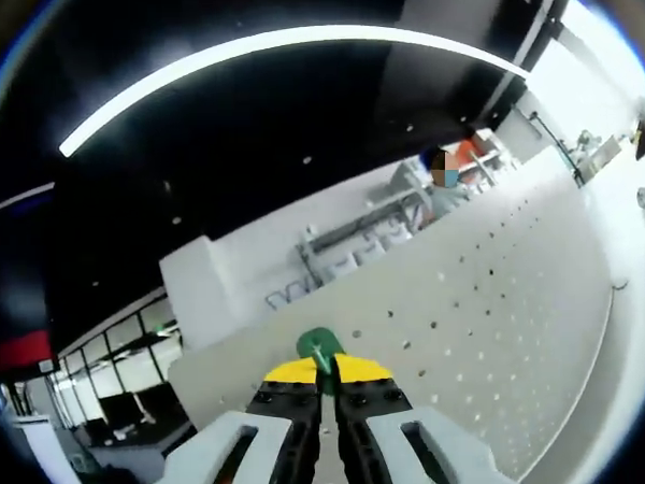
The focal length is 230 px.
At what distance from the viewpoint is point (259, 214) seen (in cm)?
281.3

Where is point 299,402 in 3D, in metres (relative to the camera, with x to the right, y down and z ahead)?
(-0.008, 0.054, 0.063)

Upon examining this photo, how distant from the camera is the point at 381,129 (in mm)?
2578

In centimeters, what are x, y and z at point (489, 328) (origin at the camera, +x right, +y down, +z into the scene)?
(13.8, 7.0, 14.1)

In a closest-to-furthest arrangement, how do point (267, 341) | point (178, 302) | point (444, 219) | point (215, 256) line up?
point (267, 341) → point (444, 219) → point (178, 302) → point (215, 256)

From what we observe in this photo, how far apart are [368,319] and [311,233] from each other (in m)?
2.08

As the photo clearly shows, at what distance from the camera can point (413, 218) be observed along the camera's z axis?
2904 millimetres

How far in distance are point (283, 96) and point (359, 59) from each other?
0.81 meters

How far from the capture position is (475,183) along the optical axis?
9.864 ft

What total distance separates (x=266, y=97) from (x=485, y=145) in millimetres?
4352

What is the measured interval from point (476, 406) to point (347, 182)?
3.21 metres

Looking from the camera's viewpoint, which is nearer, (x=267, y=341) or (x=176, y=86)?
(x=267, y=341)

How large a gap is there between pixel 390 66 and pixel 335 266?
2149 millimetres

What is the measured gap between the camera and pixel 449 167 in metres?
1.32

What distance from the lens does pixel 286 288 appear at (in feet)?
8.49

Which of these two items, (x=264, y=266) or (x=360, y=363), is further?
(x=264, y=266)

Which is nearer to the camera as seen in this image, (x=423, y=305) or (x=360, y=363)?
(x=360, y=363)

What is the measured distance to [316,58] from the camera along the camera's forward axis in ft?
4.68

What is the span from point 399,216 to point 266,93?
2.27 meters

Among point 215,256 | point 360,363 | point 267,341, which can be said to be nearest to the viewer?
point 360,363

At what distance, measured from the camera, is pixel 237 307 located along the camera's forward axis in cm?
232.8

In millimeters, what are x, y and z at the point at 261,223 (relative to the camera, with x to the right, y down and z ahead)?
(-779, -244, 2860)

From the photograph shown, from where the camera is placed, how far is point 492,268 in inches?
6.27
